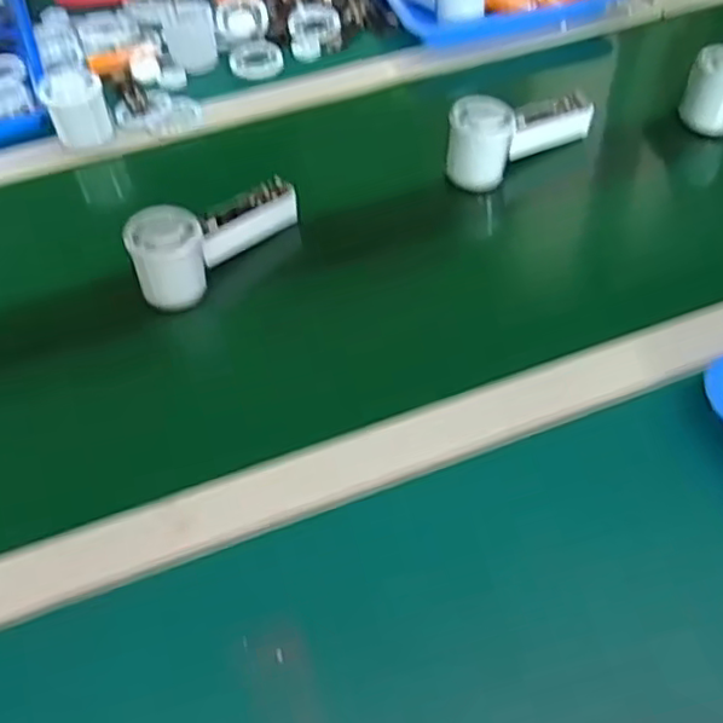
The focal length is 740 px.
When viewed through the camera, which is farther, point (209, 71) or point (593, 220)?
point (593, 220)

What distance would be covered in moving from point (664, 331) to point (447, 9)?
0.461m

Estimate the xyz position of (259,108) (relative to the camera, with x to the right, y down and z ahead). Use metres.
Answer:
(-0.108, -0.267, 0.776)

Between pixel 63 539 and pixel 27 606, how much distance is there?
1.68 inches

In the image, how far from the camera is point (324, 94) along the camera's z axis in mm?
788

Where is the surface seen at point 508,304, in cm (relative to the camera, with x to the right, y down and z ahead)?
(23.1, -9.0, 115.8)

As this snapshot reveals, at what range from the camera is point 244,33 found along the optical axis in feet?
2.714

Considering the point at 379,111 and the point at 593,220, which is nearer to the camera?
the point at 379,111

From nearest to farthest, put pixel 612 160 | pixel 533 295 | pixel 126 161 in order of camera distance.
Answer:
pixel 126 161
pixel 612 160
pixel 533 295

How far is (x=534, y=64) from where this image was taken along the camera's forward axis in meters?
0.921

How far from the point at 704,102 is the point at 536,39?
22.0 cm

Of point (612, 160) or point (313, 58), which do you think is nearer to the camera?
point (313, 58)

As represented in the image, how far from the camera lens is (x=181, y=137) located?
0.731 metres

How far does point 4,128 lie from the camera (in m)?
0.757

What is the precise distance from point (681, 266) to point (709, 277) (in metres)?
0.040

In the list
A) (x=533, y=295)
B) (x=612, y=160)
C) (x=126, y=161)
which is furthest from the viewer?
(x=533, y=295)

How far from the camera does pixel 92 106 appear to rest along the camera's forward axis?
2.304ft

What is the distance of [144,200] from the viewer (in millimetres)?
801

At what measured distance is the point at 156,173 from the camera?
79.1 cm

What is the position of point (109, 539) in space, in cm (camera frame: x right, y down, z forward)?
(-15.9, 11.2, 46.3)

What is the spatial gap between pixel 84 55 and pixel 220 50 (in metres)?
0.147

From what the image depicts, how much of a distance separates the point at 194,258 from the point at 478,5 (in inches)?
17.98

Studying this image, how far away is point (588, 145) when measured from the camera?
103.0 cm
